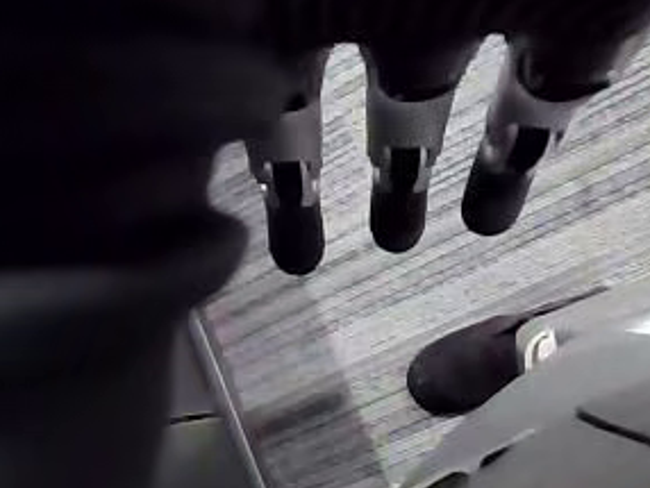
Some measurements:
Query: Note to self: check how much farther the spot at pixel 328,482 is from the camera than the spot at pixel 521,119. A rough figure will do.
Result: Approximately 43 cm
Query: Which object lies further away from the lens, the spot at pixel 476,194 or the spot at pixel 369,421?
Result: The spot at pixel 369,421
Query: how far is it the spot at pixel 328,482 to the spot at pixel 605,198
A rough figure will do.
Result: Approximately 34 cm
